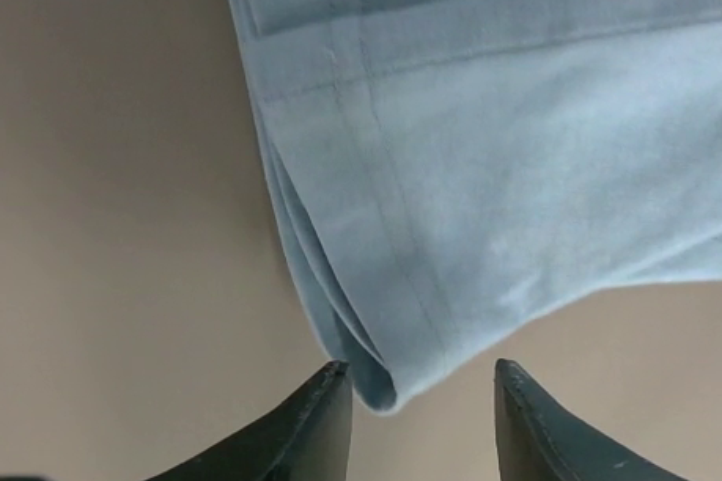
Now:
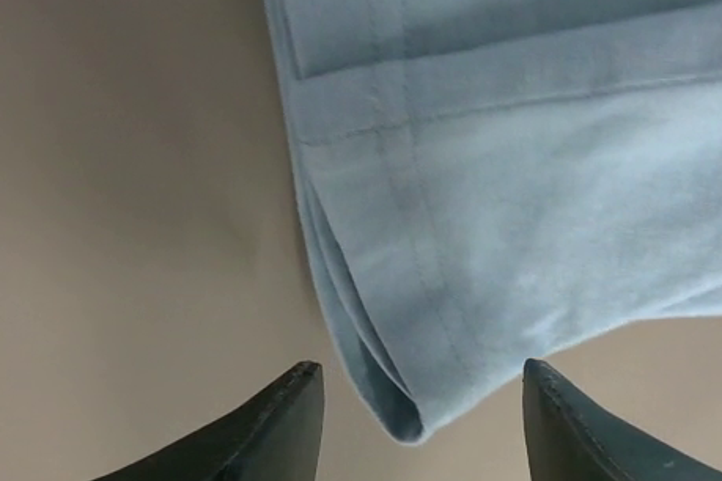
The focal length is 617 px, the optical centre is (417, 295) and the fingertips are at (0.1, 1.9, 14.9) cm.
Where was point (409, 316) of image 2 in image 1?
[380, 283]
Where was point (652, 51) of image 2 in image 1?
out of view
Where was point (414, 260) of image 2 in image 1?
[382, 224]
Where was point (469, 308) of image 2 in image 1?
[441, 275]
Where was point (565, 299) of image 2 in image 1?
[538, 264]
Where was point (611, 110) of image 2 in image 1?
[569, 61]
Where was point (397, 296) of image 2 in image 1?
[367, 262]
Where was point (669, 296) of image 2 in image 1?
[641, 259]
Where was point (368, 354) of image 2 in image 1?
[342, 324]
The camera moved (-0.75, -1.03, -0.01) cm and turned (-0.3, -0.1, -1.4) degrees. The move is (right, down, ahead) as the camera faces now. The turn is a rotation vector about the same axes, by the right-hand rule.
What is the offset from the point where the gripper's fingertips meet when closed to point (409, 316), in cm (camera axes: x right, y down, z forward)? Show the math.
Match in image 1: (380, 283)
Lens distortion: small
With the camera's turn undone = (380, 283) rotated by (0.3, 0.1, 1.4) degrees = (381, 279)
Disparity in y = 279 − 316 = -37 px
Pixels from centre = 279 − 295 = -16 px
Depth = (focal length × move down − pixels from centre × move ahead) / disparity = (617 × (-1.03) − (-16) × (-0.01)) / (-37) = (-635.51 − 0.16) / (-37) = -635.67 / (-37) = 17.2 cm
Right of the camera = (x − centre x) × depth / focal length = (409 − 417) × 17.2 / 617 = -0.2 cm
Down from the camera = (y − centre y) × depth / focal length = (316 − 295) × 17.2 / 617 = 0.6 cm
Offset = (right, down, depth) − fingertips = (-0.2, 0.6, 17.2) − (0.1, 1.9, 14.9) = (-0.3, -1.3, 2.3) cm
Between the fingers? no
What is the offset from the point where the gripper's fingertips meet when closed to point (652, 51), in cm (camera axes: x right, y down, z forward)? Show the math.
Match in image 1: out of view, so can't triangulate
Estimated depth ≈ 13.0 cm
Right of the camera = (x − centre x) × depth / focal length = (652 − 417) × 13.0 / 617 = 5.0 cm
Down from the camera = (y − centre y) × depth / focal length = (51 − 295) × 13.0 / 617 = -5.1 cm
Offset = (right, down, depth) − fingertips = (5.0, -5.1, 13.0) − (0.1, 1.9, 14.9) = (4.9, -7.0, -1.9) cm
Between the fingers? no
